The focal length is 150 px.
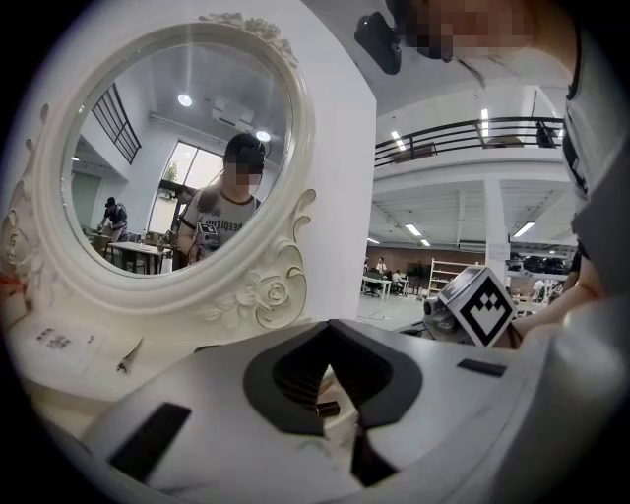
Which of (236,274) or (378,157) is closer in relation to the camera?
(236,274)

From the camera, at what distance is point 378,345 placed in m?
0.068

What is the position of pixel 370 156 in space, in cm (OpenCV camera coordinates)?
(21.1, -40.2, 56.5)

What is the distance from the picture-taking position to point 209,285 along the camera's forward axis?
0.621ft

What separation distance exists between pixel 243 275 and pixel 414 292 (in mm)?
4847

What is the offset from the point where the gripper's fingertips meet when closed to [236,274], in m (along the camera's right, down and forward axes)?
(-0.145, -0.012, 0.108)

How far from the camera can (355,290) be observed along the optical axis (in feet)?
1.776

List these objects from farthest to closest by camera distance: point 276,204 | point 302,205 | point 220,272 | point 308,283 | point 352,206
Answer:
point 352,206, point 308,283, point 302,205, point 276,204, point 220,272

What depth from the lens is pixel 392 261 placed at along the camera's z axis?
4122 millimetres

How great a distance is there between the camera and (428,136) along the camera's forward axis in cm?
190.0

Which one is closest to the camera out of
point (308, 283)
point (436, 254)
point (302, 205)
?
point (302, 205)

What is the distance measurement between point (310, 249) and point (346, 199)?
0.216 meters

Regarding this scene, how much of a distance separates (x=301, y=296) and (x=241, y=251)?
163 millimetres

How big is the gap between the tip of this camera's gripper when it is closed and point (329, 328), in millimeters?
12

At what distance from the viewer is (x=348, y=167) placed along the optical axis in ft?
1.510

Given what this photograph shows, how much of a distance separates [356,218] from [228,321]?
0.472m

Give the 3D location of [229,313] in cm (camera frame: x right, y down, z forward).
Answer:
(-15.9, 11.2, 22.0)

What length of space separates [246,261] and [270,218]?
84mm

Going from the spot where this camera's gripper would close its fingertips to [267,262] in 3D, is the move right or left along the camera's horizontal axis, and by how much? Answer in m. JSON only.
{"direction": "left", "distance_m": 0.108}

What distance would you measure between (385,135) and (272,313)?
3390 mm

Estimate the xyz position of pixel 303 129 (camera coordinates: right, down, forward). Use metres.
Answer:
(-0.039, -0.253, 0.264)

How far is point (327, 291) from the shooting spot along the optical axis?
430mm

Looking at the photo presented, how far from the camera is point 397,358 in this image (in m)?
0.054

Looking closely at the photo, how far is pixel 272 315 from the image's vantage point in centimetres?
27.1

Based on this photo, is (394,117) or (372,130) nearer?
(372,130)

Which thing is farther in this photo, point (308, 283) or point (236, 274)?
point (308, 283)

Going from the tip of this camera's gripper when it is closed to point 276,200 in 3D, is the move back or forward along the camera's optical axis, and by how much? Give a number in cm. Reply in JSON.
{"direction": "forward", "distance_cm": 14.1}
